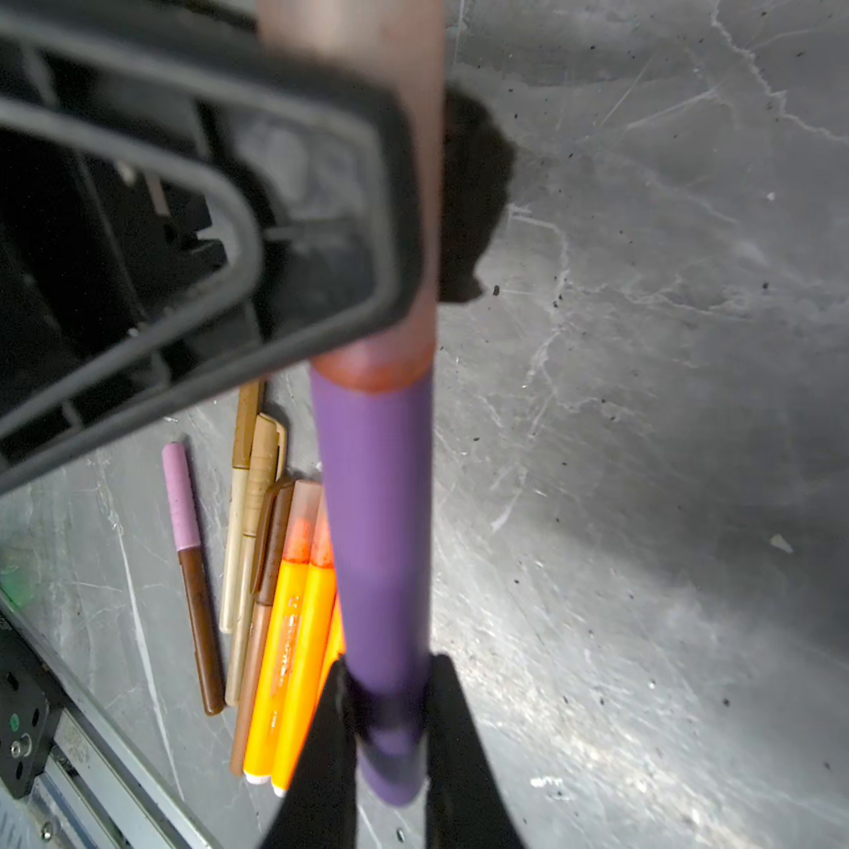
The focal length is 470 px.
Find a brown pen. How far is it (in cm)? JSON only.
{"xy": [281, 490], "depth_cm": 23.1}
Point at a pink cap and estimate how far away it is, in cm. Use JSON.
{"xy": [173, 455], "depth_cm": 27.4}
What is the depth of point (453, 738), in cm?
7.1
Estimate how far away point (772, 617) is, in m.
0.150
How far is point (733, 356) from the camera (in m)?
0.162
